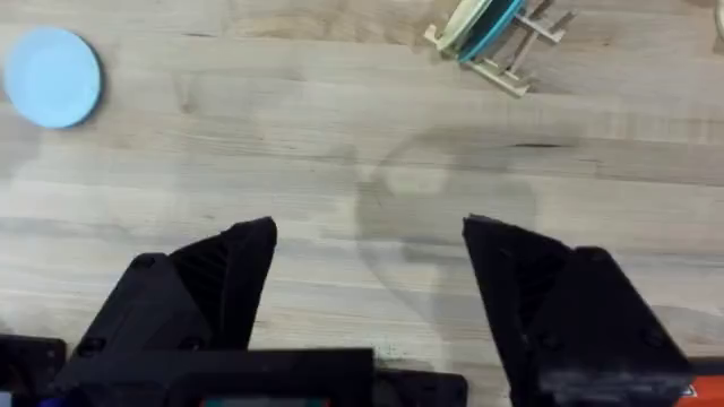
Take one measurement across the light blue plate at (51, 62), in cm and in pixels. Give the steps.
Real span ≈ 11.6 cm
Edges: (19, 111), (86, 44)
Span in pixels = √((86 − 19)² + (111 − 44)²) = 95 px
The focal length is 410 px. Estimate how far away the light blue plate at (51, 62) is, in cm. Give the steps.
Distance = focal length × real span / span in pixels = 410 × 11.6 / 95 = 50.1 cm
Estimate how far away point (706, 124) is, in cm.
45.5
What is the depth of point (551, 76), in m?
0.459
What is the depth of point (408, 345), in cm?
49.4
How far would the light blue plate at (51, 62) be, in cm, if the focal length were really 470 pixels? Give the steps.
Distance = focal length × real span / span in pixels = 470 × 11.6 / 95 = 57.4 cm
